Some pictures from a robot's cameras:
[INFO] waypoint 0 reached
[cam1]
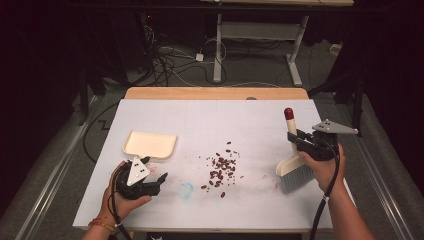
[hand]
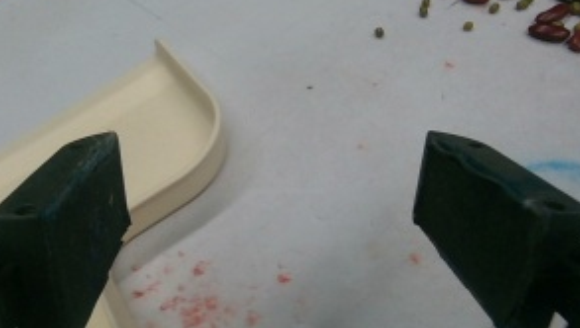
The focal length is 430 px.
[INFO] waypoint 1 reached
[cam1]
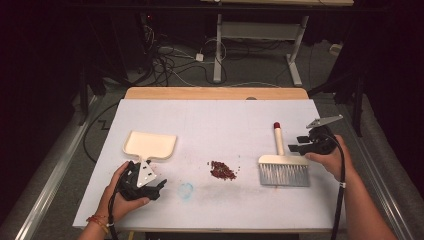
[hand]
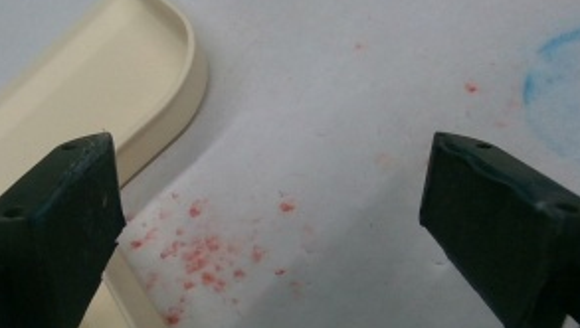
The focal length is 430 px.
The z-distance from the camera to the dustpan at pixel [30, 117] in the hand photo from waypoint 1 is 18.8 centimetres.
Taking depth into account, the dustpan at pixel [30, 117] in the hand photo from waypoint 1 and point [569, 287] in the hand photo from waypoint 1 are 20.5 centimetres apart.
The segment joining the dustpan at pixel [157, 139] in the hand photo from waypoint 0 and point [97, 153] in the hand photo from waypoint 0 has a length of 11.1 centimetres.
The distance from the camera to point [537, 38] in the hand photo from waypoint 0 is 20.8 centimetres.
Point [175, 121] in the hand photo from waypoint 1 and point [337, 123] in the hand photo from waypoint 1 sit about 5.8 centimetres from each other.
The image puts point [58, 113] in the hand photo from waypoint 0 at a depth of 22.6 centimetres.
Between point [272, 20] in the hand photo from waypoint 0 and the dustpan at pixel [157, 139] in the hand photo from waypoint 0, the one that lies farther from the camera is point [272, 20] in the hand photo from waypoint 0.
